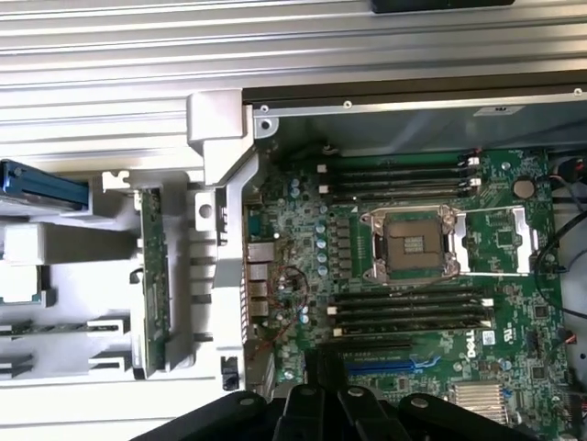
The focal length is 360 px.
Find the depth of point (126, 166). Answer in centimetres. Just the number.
39.2
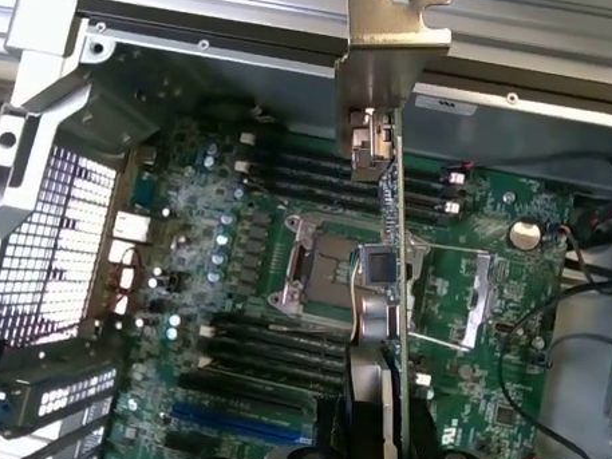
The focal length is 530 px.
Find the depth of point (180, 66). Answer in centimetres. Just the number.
27.6
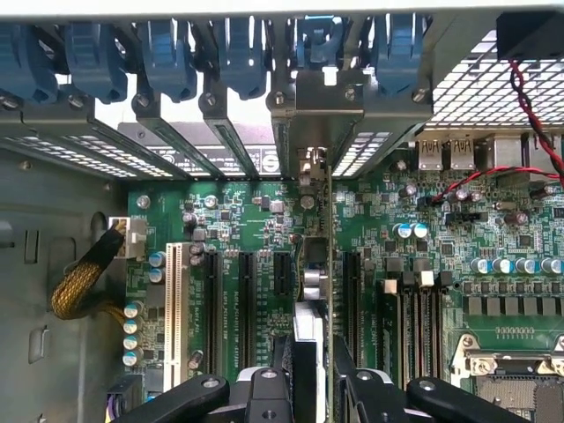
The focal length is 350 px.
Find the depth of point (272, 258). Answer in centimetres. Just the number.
20.9
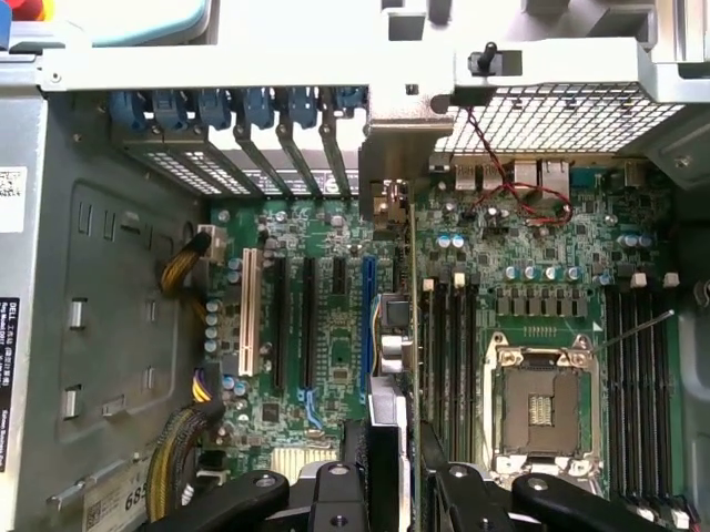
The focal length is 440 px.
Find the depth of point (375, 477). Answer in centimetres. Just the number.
12.3
